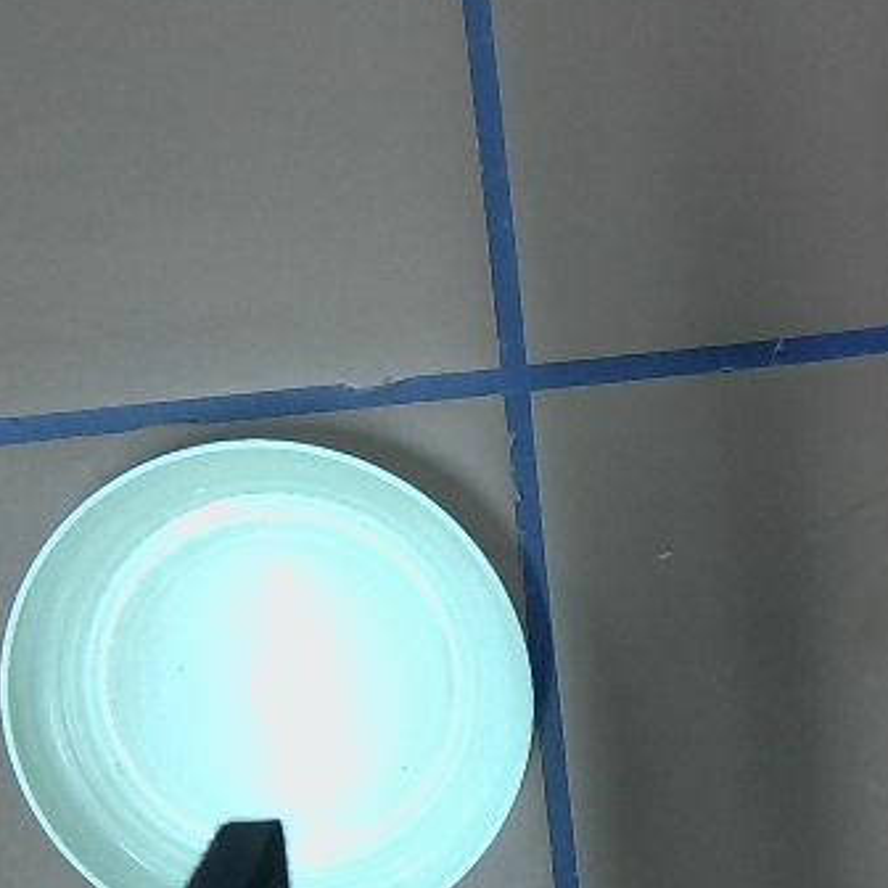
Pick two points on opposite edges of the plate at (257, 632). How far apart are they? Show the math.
Physical span ≈ 19.8 cm
Edges: (3, 643), (529, 735)
Apparent span = √((529 - 3)² + (735 - 643)²) = 534 px
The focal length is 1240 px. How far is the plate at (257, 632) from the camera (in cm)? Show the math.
Distance from the camera = focal length · physical span / apparent span = 1240 · 19.8 / 534 = 46.0 cm
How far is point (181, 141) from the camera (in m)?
0.442
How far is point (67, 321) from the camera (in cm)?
45.3
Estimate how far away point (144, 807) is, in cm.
48.1
